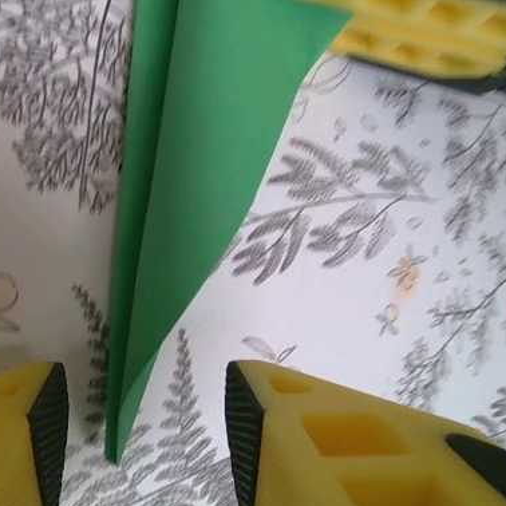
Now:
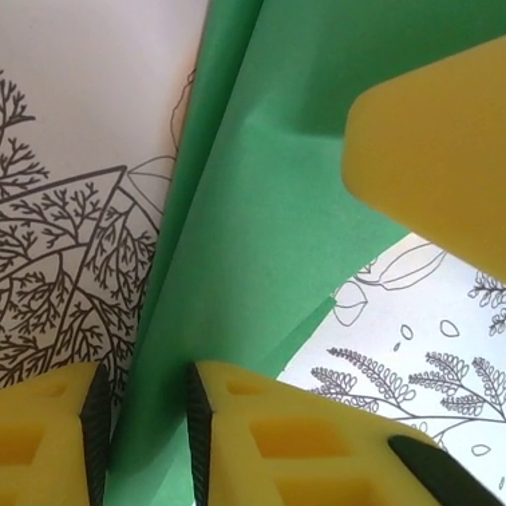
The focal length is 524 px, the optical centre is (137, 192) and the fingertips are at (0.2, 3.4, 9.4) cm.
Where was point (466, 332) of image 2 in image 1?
[381, 126]
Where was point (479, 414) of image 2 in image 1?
[407, 192]
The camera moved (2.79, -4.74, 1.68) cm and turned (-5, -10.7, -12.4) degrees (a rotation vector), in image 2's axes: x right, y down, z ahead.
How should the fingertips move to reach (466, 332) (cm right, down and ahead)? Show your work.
Same point in image 1: (381, 126)
Lens distortion: small
Without the rotation = (381, 126) rotated by (5, 10.7, 12.4) degrees = (532, 141)
Parallax in y = 141 - 332 = -191 px
Pixels from centre = 141 - 192 = -51 px
Depth = (focal length * move down - pixels from centre * move ahead) / parallax = (524 * (-4.74) - (-51) * 1.68) / (-191) = (-2483.76 - (-85.68)) / (-191) = -2398.08 / (-191) = 12.6 cm
Right of the camera: about 8.1 cm
Down from the camera: about 3.4 cm
Offset = (right, down, depth) - fingertips = (8.1, 3.4, 12.6) - (0.2, 3.4, 9.4) = (7.9, 0.0, 3.2) cm
Would the fingertips close on that exact spot? no
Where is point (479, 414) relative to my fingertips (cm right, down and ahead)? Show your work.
Same point in image 1: (407, 192)
Lens distortion: small
Without the rotation = (407, 192) rotated by (5, 10.7, 12.4) degrees = (542, 220)
Parallax in y = 220 - 414 = -194 px
Pixels from centre = 220 - 192 = 28 px
Depth = (focal length * move down - pixels from centre * move ahead) / parallax = (524 * (-4.74) - 28 * 1.68) / (-194) = (-2483.76 - 47.04) / (-194) = -2530.8 / (-194) = 13.0 cm
Right of the camera = (x - centre x) * depth / focal length = (479 - 137) * 13.0 / 524 = 8.5 cm
Down from the camera = (y - centre y) * depth / focal length = (414 - 192) * 13.0 / 524 = 5.5 cm
Offset = (right, down, depth) - fingertips = (8.5, 5.5, 13.0) - (0.2, 3.4, 9.4) = (8.3, 2.1, 3.6) cm
Would the fingertips close on that exact spot? no
